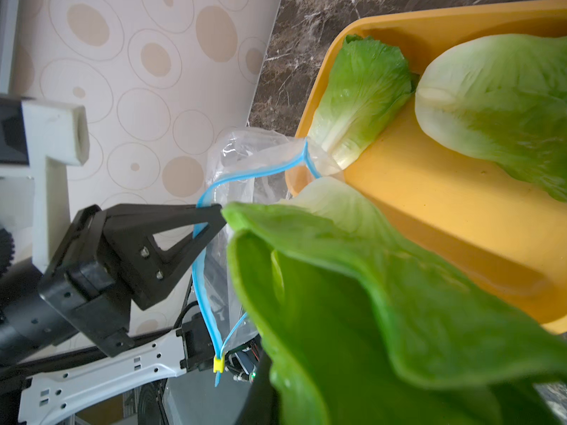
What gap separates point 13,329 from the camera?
0.145m

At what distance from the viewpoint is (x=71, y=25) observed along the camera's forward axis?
1.410 ft

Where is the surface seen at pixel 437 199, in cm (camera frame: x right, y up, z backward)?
(19.3, 1.5, -29.0)

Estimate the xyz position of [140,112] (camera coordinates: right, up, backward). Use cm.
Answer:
(-31.4, 20.6, -53.5)

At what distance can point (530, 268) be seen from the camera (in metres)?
0.227

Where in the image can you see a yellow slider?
[218,363]

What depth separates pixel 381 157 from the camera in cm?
34.8

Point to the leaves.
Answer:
[394, 313]

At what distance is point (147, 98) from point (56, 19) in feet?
0.537

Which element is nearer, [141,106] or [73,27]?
[73,27]

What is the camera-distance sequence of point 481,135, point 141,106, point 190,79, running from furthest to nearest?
point 190,79
point 141,106
point 481,135

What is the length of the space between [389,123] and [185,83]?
1.586 ft

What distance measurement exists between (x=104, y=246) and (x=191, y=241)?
6.3cm

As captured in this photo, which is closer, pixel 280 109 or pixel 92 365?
pixel 92 365

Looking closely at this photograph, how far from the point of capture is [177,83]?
55.8cm

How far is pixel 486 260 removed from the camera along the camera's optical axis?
0.252 metres

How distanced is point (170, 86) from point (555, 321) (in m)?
0.691

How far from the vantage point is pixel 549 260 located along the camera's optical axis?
219 millimetres

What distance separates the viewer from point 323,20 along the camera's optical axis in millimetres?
465
